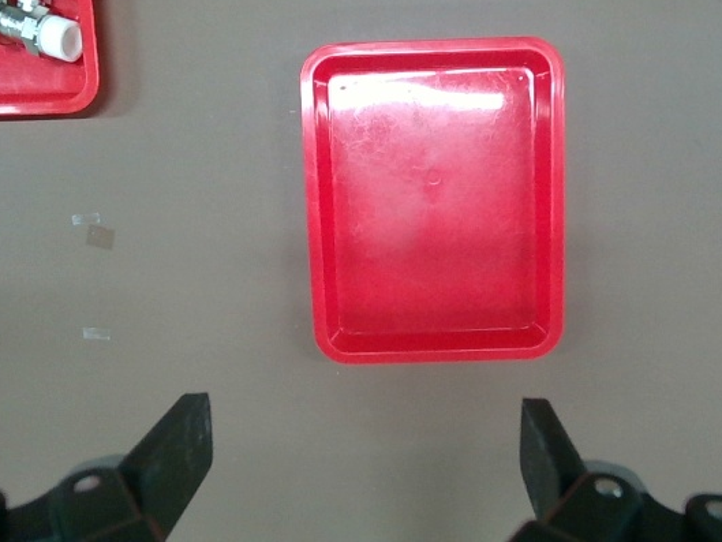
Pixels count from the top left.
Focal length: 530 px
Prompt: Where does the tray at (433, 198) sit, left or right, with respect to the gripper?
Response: Right

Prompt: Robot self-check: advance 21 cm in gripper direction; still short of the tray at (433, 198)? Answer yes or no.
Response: Yes

